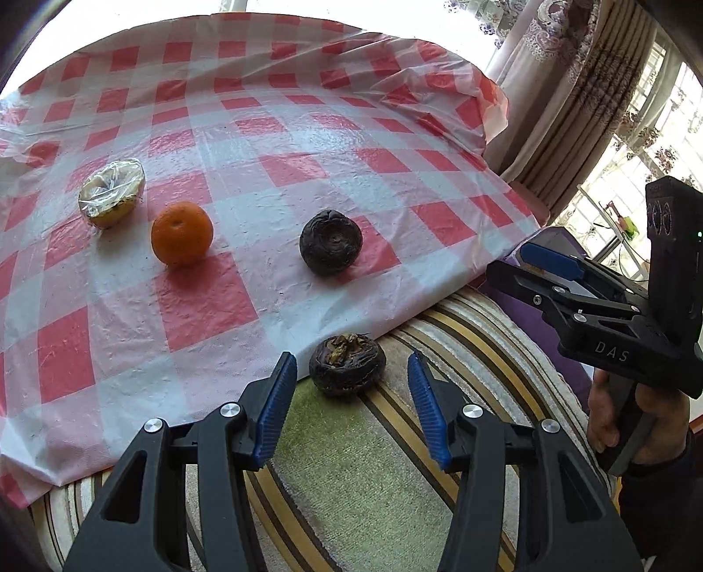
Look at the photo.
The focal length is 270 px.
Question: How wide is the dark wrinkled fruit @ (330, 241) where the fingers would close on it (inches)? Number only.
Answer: 1.6

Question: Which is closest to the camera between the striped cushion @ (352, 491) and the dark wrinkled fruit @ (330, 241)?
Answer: striped cushion

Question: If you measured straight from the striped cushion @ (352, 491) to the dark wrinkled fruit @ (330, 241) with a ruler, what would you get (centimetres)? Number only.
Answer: 14.0

